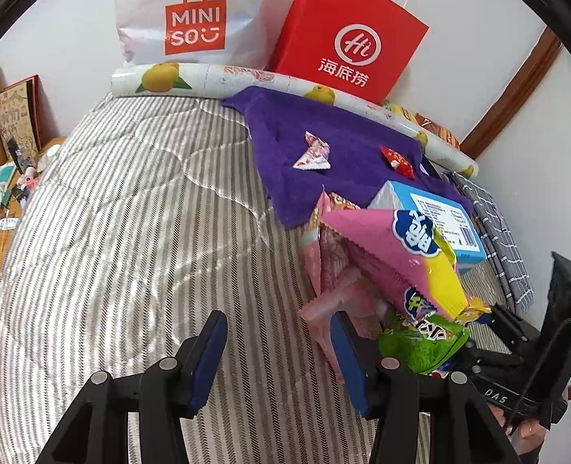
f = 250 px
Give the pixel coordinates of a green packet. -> (422, 336)
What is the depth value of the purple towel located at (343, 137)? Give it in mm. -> roughly 370 mm
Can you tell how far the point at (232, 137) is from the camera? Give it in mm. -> roughly 282 mm
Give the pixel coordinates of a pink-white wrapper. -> (313, 153)
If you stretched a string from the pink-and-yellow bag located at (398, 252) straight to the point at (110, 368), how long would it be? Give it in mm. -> roughly 192 mm
